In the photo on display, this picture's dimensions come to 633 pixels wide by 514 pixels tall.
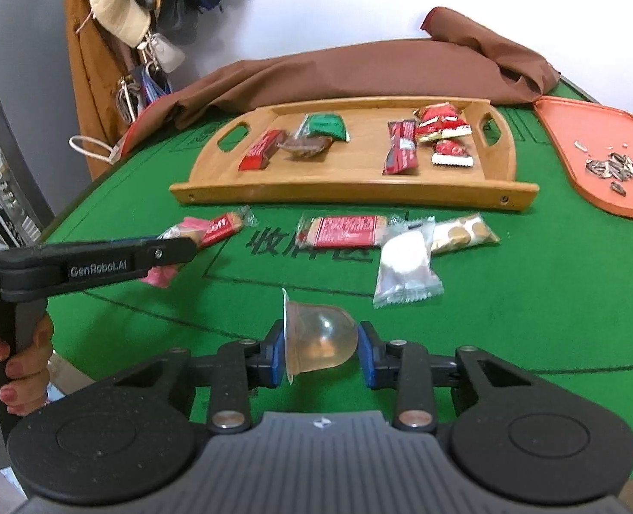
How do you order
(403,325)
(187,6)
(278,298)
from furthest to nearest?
(187,6) > (278,298) > (403,325)

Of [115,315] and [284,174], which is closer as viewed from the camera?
[115,315]

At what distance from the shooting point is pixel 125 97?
2.708 feet

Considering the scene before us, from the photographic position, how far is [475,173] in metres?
0.28

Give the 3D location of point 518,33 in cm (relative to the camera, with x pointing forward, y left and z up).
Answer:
(66.1, -62.4, 68.9)

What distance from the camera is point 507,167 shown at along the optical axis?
0.24 metres

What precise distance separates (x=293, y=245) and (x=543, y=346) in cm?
20.6

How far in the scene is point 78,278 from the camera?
120 mm

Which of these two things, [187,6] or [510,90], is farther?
[187,6]

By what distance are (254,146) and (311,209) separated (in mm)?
147

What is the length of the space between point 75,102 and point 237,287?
3.764 feet

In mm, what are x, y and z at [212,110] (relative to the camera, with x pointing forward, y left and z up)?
(642, 235, 328)

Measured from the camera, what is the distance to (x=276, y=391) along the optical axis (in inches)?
6.92

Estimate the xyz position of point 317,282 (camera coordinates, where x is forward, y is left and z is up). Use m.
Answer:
(0.234, -0.001, -0.018)

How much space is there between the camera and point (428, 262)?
0.648 feet

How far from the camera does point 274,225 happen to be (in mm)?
293

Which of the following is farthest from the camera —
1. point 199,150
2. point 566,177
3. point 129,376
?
point 199,150

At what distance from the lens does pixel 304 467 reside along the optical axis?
0.148 feet

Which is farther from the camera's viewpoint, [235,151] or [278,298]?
[235,151]

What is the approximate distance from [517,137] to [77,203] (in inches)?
28.56

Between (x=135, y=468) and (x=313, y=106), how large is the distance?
0.52 meters

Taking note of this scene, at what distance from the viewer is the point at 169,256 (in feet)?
0.59

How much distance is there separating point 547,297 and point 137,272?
0.26m
